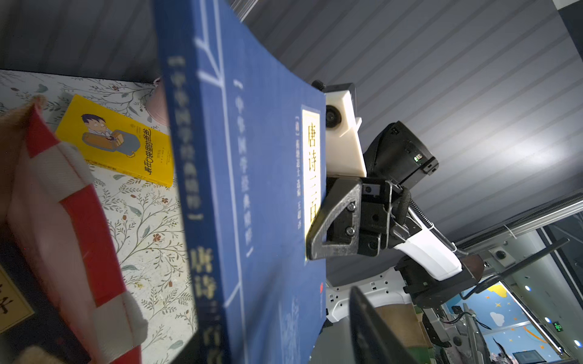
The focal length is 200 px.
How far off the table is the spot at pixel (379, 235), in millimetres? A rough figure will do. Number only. 399
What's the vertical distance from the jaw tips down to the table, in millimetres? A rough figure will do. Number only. 370
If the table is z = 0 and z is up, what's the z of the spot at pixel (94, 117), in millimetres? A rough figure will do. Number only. 16
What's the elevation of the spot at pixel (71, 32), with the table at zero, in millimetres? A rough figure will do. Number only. 94
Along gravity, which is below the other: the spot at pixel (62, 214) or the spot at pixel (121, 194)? spot at pixel (121, 194)
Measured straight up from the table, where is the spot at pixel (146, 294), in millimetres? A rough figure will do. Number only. 0
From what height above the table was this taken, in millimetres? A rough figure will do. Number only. 433
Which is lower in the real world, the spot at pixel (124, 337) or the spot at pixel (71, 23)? spot at pixel (71, 23)
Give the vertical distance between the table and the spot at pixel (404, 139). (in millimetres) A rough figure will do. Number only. 463
